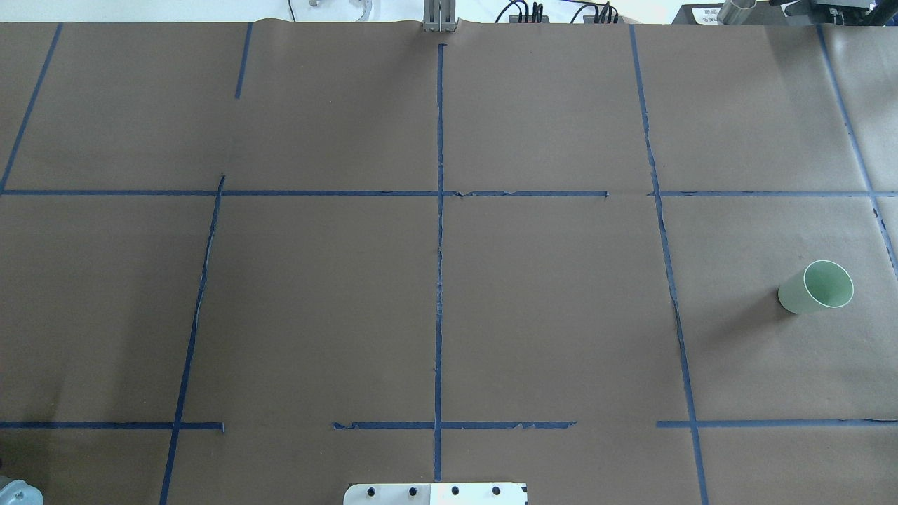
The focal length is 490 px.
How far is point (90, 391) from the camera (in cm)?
76.8
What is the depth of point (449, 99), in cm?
97.1
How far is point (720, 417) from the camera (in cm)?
76.4
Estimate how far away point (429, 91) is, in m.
0.978
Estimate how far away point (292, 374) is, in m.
0.781
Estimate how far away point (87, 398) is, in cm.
76.4
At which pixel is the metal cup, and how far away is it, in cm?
(733, 12), 107.4 cm
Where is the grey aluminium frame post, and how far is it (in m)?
(438, 15), 0.994 m
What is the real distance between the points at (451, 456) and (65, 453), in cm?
57.9
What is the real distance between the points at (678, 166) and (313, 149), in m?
0.690
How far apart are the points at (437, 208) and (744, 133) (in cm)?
61.0
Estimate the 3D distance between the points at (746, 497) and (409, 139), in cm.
80.4
